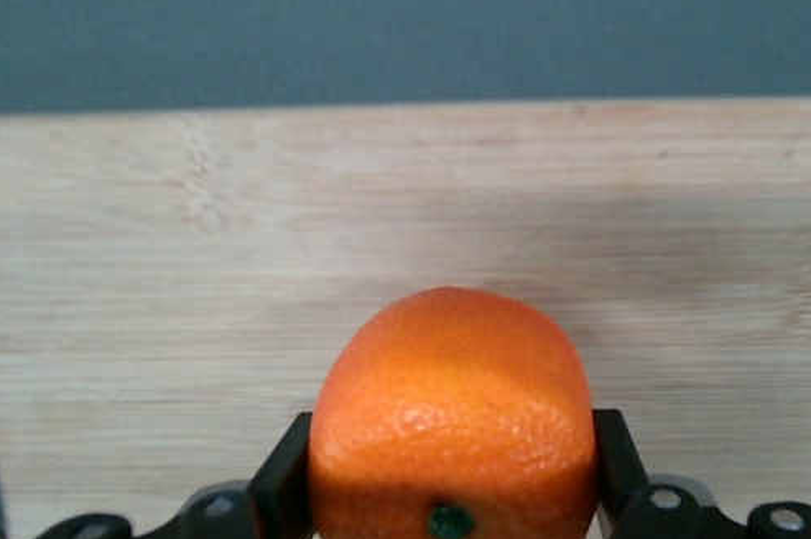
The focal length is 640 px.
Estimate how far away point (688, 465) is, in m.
0.20
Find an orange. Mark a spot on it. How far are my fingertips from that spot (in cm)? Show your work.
Where the fingertips would meet: pixel (461, 466), depth ≈ 16.4 cm
Orange: pixel (451, 477), depth ≈ 12.1 cm
Forward = object depth − fingertip depth = 12.1 − 16.4 = -4.3 cm
Right of the fingertips ≈ 0.1 cm
Down from the fingertips ≈ -1.4 cm
Straight-line distance = √(forward² + right² + down²) = √((-4.3)² + 0.1² + (-1.4)²) = 4.5 cm
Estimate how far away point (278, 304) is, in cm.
19.5
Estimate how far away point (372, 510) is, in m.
0.12
